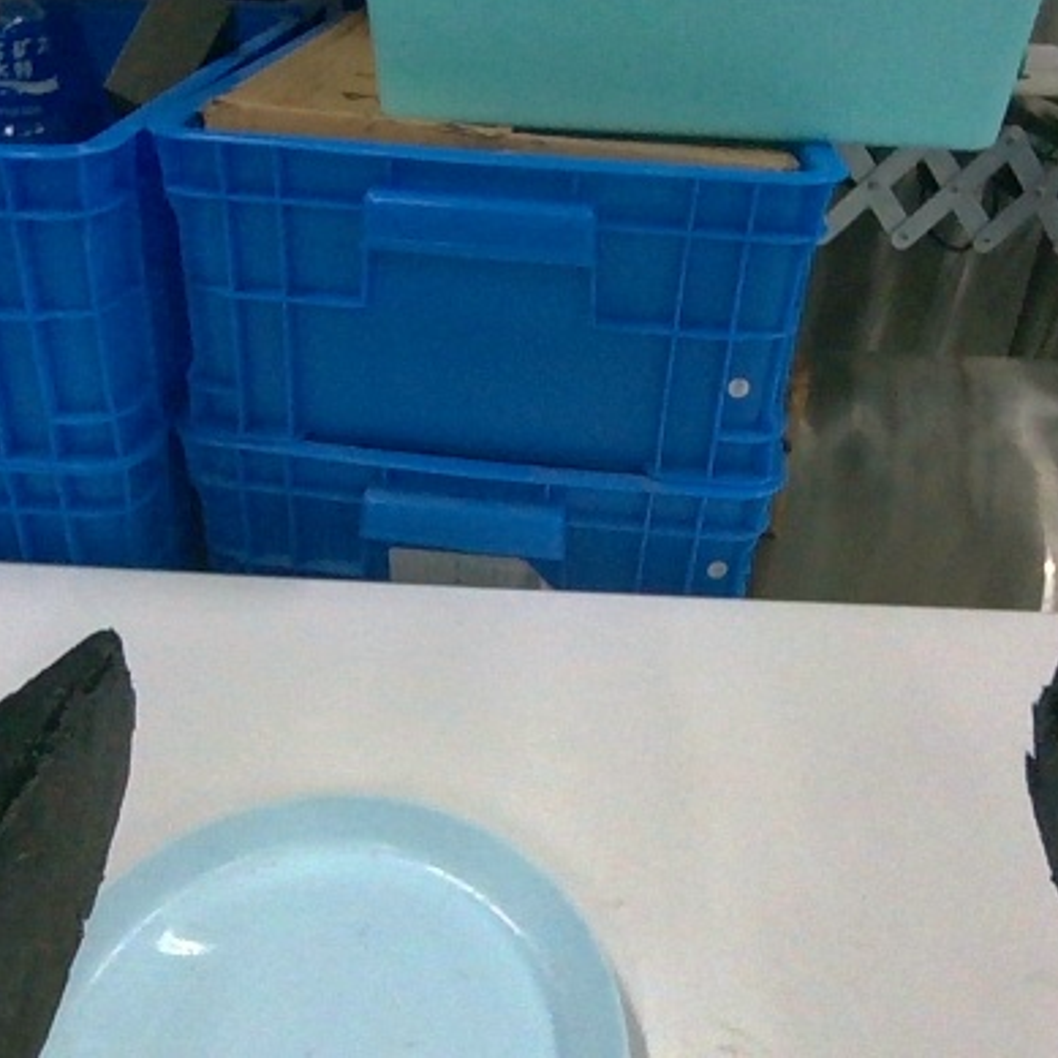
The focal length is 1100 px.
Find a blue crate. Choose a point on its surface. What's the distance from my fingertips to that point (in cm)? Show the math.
Where the fingertips would meet: pixel (581, 676), depth ≈ 10.1 cm
Blue crate: pixel (300, 507), depth ≈ 57.6 cm
Forward = object depth - fingertip depth = 57.6 - 10.1 = 47.5 cm
Right of the fingertips ≈ -10.6 cm
Down from the fingertips ≈ 1.8 cm
Distance = √(forward² + right² + down²) = √(47.5² + (-10.6)² + 1.8²) = 48.7 cm
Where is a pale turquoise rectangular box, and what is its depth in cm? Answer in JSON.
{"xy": [681, 12], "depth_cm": 50.4}
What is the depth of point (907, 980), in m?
0.37
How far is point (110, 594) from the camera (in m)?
0.53
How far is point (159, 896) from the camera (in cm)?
37.5
